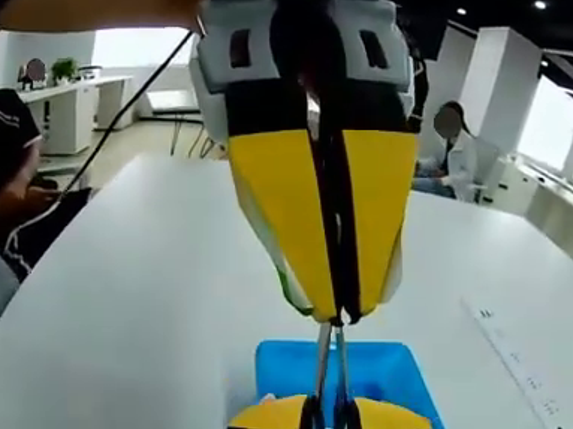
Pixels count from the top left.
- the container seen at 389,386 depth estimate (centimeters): 22.5
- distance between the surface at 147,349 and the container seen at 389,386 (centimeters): 21.5
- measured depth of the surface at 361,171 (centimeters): 7.6
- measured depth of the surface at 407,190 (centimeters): 7.4
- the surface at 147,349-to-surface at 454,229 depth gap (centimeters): 36.9
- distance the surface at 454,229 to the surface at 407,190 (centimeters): 63.4
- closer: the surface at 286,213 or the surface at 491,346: surface at 286,213
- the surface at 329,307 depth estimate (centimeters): 6.5
